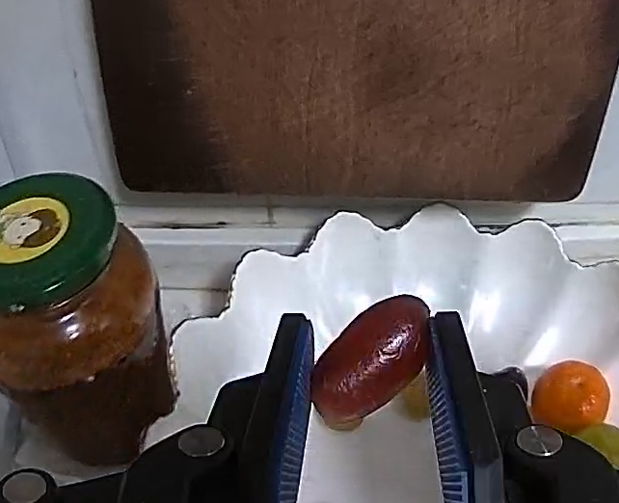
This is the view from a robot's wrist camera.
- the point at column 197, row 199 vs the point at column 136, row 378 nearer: the point at column 136, row 378
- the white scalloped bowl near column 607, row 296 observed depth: 32 cm
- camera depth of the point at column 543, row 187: 32 cm
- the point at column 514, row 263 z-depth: 35 cm
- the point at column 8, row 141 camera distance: 35 cm
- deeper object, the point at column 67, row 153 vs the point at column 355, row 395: the point at column 67, row 153
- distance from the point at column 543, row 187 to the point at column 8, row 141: 33 cm
